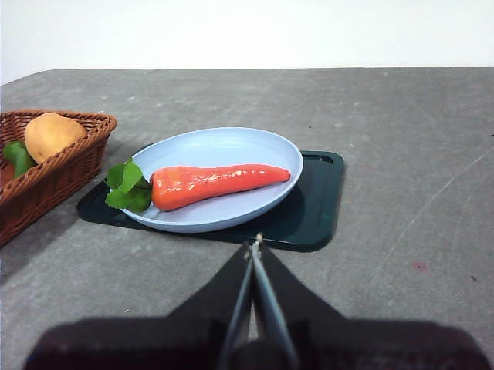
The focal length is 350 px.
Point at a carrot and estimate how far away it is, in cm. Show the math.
Position in the image: (179, 185)
Edges: (151, 193), (263, 164)
Size in pixels = √((263 - 151)² + (193 - 164)²) = 116 px
Real size ≈ 11.5 cm
Distance = focal length × real size / size in pixels = 350 × 11.5 / 116 = 34.7 cm
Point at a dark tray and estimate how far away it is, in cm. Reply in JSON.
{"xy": [301, 223], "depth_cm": 31.8}
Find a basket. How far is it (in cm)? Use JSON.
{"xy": [49, 183], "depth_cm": 35.2}
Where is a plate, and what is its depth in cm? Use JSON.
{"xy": [224, 146], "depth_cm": 43.6}
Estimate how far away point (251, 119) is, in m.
0.54
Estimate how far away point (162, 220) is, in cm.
33.8
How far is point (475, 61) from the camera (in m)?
0.63
